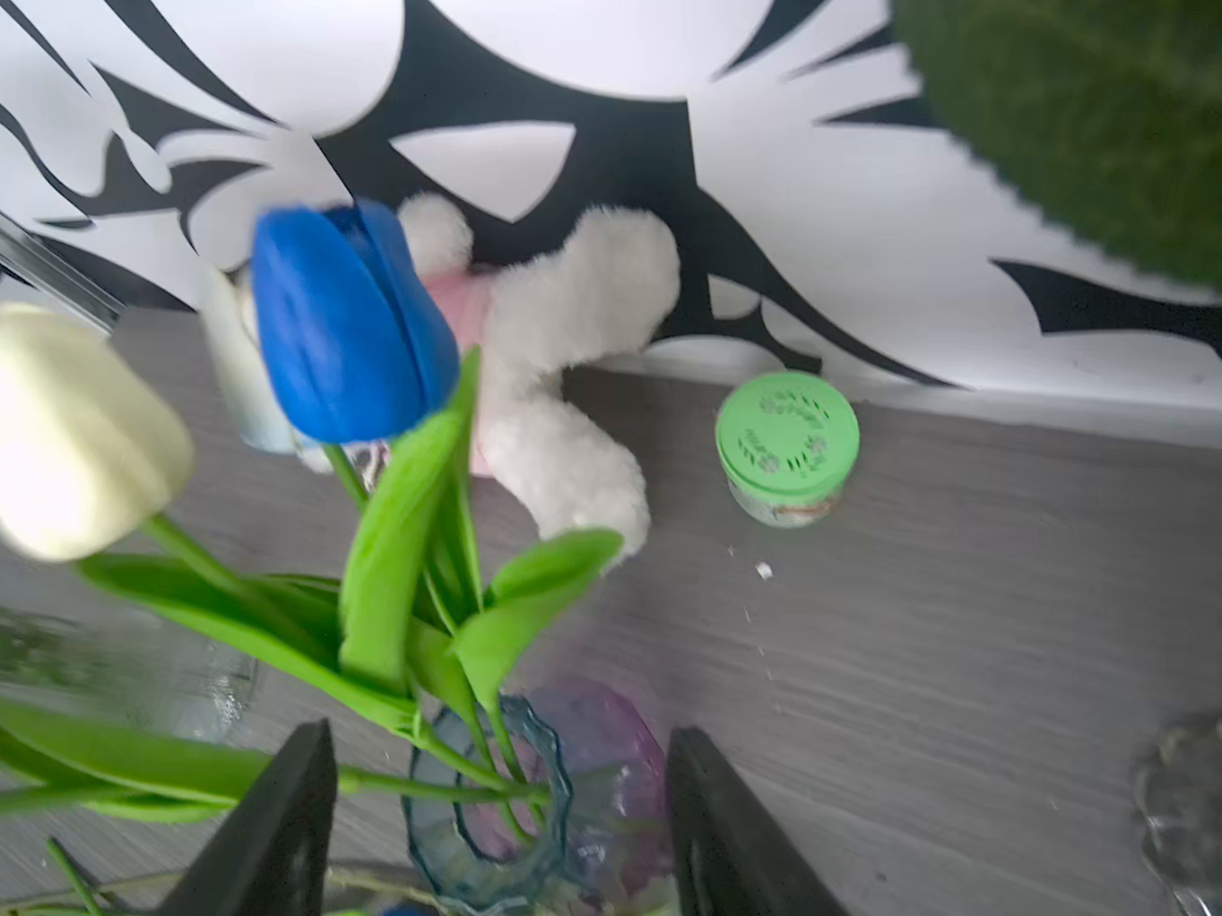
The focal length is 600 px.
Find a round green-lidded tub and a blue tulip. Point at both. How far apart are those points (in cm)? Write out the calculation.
Round green-lidded tub: pixel (785, 419), depth ≈ 31.5 cm
Blue tulip: pixel (355, 337), depth ≈ 9.8 cm
Gap in the image plane ≈ 16.5 cm
Depth gap = 31.5 - 9.8 = 21.7 cm
Distance = sqrt(gap in the image plane^2 + depth gap^2) = sqrt(16.5^2 + 21.7^2) = 27.3 cm
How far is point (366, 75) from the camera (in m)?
0.32
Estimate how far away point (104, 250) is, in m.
0.62
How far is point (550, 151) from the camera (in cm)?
31.9
